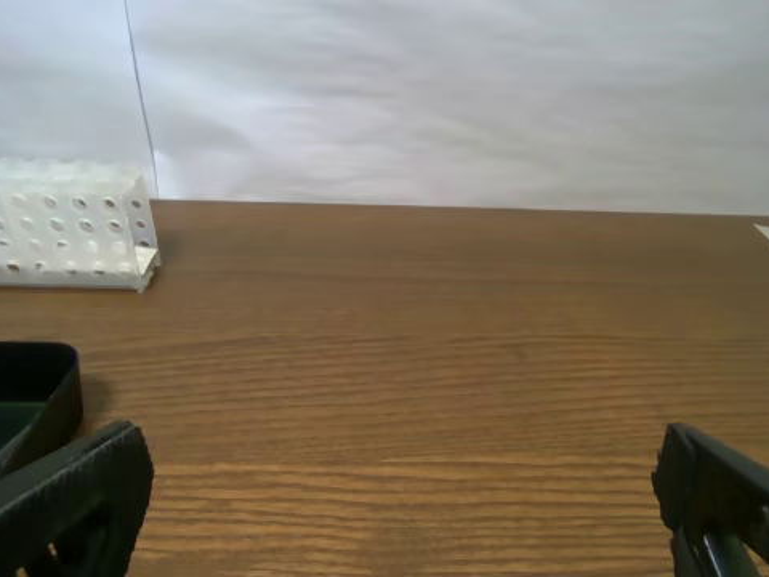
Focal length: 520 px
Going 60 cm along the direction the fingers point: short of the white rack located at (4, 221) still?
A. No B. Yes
A
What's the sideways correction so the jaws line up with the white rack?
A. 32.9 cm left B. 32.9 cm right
A
